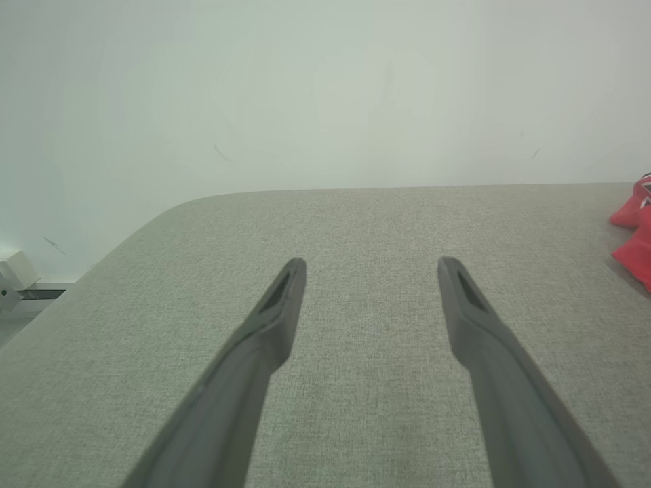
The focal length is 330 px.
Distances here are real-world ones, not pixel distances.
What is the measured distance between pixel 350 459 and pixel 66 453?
0.551 ft

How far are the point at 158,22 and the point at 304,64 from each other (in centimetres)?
24.6

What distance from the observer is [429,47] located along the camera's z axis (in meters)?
0.522

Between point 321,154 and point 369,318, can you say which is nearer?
point 369,318

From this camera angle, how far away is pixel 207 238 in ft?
1.281

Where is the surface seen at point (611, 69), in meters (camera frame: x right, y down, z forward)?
(0.475, -0.295, 0.486)

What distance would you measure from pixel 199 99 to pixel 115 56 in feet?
0.505

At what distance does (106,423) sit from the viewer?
0.687ft

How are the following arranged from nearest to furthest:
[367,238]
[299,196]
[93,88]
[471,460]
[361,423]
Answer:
1. [471,460]
2. [361,423]
3. [367,238]
4. [299,196]
5. [93,88]

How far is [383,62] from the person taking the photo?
544mm

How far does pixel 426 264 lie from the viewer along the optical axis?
0.282 metres

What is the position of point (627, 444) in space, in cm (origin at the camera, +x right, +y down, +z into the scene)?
(16.0, 10.7, 14.5)

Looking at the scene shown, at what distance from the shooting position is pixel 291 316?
91 mm

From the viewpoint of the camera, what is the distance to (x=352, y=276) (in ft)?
0.927

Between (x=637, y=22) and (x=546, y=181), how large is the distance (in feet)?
0.910

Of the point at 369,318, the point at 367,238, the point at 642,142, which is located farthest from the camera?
the point at 642,142

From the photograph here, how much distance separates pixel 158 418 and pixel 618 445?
0.264 m

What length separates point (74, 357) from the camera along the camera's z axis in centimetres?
26.2

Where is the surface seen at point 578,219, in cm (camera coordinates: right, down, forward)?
(26.9, -2.7, 31.5)

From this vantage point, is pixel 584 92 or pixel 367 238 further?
pixel 584 92

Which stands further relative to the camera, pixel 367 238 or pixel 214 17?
pixel 214 17

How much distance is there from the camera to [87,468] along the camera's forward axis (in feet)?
0.618

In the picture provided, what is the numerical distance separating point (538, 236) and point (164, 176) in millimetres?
673
